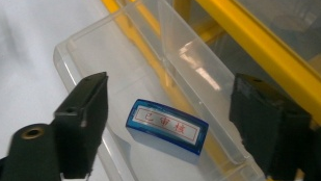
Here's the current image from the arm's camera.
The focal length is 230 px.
From the image, estimate how long the blue stamp at pixel (165, 128) really is. [millimeters]
~45 millimeters
What's the blue stamp at pixel (165, 128)'s width? [millimeters]
~19 millimeters
what is distance of the blue stamp at pixel (165, 128) to the camera
[millimeters]
~127 millimeters
